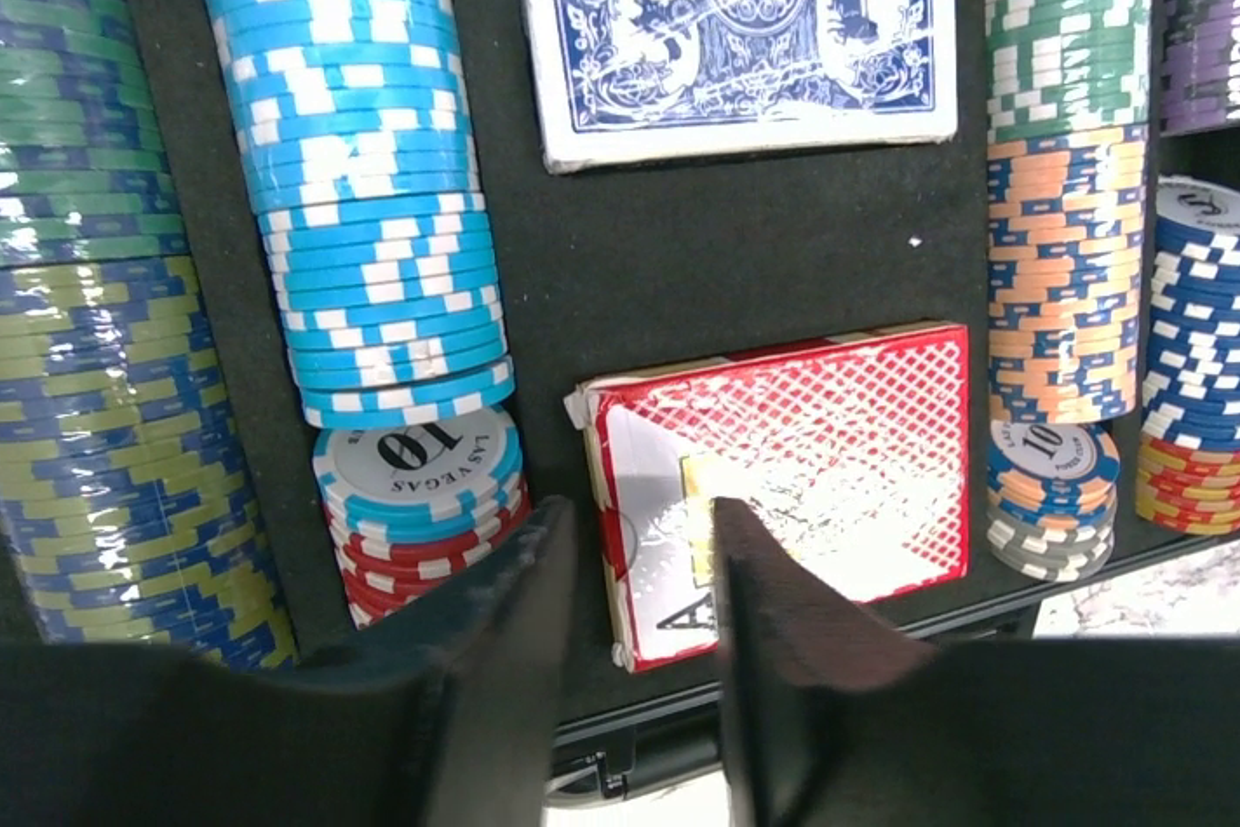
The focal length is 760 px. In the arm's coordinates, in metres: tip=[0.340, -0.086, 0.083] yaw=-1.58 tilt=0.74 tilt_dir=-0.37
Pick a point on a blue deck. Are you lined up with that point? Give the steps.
Blue deck: pixel (739, 70)
Spot straight below the gripper: (634, 501)
Offset right in the picture: about 0.021 m
Offset up in the picture: about 0.085 m
Picture right, in the arm's axes = (cos(yaw), sin(yaw)) = (cos(-1.58), sin(-1.58)) = (-0.009, -1.000)
Picture up, in the arm's axes = (-sin(yaw), cos(yaw)) = (1.000, -0.009)
Move = offset right * picture right + offset up * picture up = 0.021 * (-0.009, -1.000) + 0.085 * (1.000, -0.009) = (0.085, -0.022) m
Target = tip + move = (0.340, -0.086) + (0.085, -0.022) = (0.425, -0.108) m
Length of the move = sqrt(0.085^2 + (-0.022)^2) = 0.088 m
Lined up (within 0.02 m)? 0.088 >= 0.02, so no
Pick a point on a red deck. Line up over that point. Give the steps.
Red deck: pixel (808, 462)
Spot straight below the gripper: (634, 501)
Offset right in the picture: about 0.040 m
Offset up in the picture: about 0.005 m
Picture right, in the arm's axes = (cos(yaw), sin(yaw)) = (cos(-1.58), sin(-1.58)) = (-0.009, -1.000)
Picture up, in the arm's axes = (-sin(yaw), cos(yaw)) = (1.000, -0.009)
Move = offset right * picture right + offset up * picture up = 0.040 * (-0.009, -1.000) + 0.005 * (1.000, -0.009) = (0.005, -0.040) m
Target = tip + move = (0.340, -0.086) + (0.005, -0.040) = (0.345, -0.126) m
Length of the move = sqrt(0.005^2 + (-0.040)^2) = 0.040 m
Lined up already (within 0.02 m)? 0.040 >= 0.02, so no
